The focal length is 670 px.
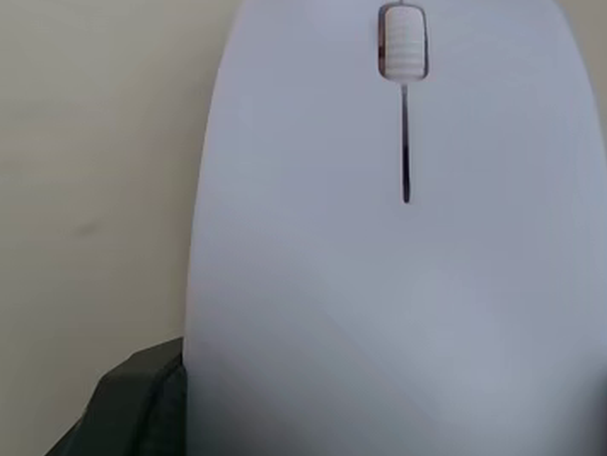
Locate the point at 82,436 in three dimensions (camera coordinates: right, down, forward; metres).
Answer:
(-0.023, 0.021, 0.068)

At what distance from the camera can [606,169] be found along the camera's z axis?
0.295 ft

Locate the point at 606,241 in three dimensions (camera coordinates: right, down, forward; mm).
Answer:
(39, 2, 85)

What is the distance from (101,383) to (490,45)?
0.235 ft

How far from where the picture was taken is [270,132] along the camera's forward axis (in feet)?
0.303

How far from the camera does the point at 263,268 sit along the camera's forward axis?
0.270 ft

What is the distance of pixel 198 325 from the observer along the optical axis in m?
0.081

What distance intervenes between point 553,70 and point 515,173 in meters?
0.021

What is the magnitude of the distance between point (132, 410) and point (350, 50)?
5.9 cm

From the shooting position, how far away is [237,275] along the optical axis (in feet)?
0.271

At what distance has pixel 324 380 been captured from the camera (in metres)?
0.076

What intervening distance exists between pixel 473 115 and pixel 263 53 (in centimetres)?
3.2

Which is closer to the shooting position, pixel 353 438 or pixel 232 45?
pixel 353 438

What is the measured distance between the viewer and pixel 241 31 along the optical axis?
0.344ft

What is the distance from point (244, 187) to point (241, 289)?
1.4 cm

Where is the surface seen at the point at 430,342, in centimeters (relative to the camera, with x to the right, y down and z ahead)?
(1.5, 1.3, 7.7)

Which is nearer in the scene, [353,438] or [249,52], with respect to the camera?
[353,438]

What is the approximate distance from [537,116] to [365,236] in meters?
0.031

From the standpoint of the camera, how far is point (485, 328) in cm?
7.8

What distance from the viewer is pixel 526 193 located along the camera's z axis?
0.086 metres
